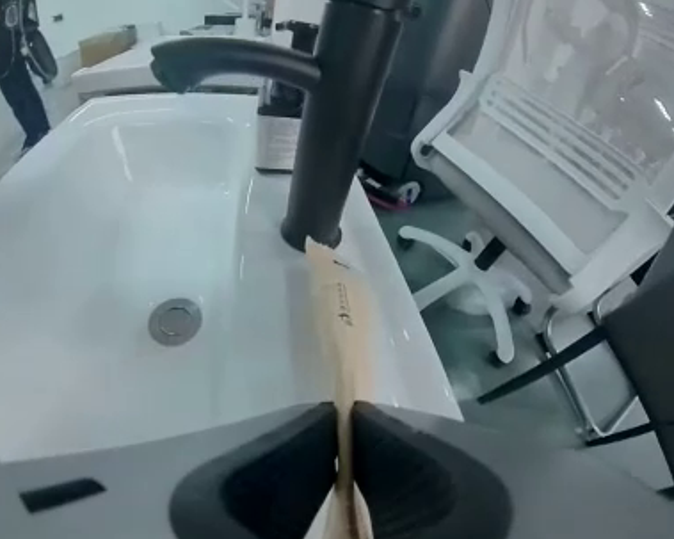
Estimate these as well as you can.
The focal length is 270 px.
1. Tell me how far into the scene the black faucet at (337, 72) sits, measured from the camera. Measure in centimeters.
It's about 11.4 centimeters away.
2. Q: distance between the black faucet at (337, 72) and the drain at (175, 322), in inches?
Looks like 10.8 inches.
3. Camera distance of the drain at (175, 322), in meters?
Estimated at 0.261 meters.
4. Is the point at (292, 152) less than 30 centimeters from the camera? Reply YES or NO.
YES.
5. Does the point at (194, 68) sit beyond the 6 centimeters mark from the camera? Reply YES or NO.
YES.
